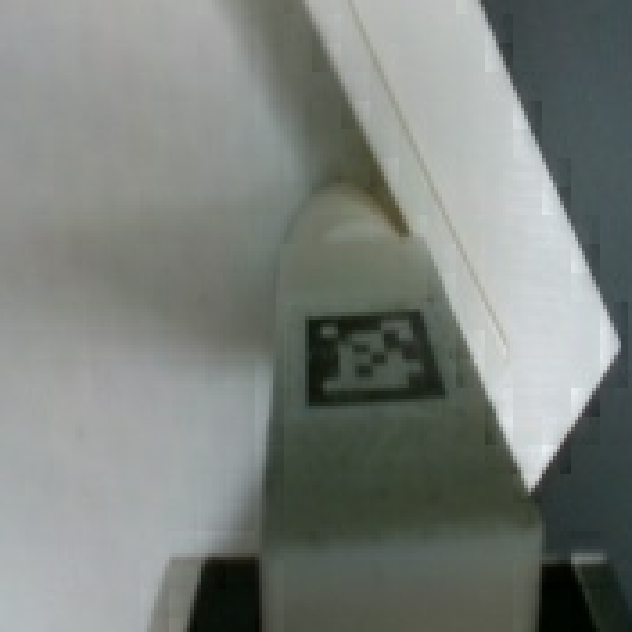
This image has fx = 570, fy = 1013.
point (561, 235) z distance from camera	124 millimeters.
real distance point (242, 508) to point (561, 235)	90 millimeters.
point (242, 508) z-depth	156 millimeters.
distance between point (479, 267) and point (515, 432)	25 millimeters.
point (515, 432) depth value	131 millimeters.
